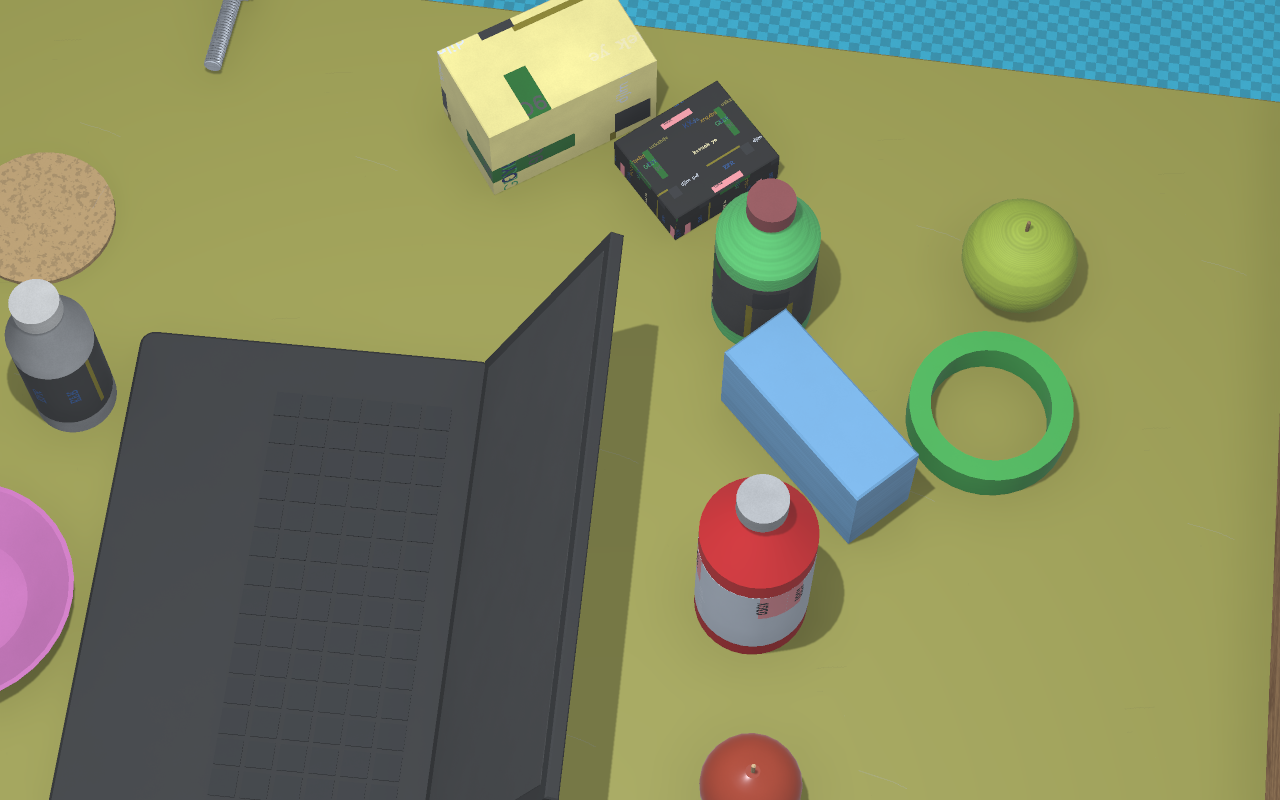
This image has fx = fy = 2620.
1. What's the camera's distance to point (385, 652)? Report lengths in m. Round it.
Depth: 1.6 m.
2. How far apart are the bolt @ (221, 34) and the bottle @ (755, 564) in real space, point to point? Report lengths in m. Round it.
Around 0.6 m.
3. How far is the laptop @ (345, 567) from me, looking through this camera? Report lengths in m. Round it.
Estimated at 1.6 m.
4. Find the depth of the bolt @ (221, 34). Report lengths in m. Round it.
1.8 m from the camera.
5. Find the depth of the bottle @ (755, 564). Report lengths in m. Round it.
Approximately 1.5 m.
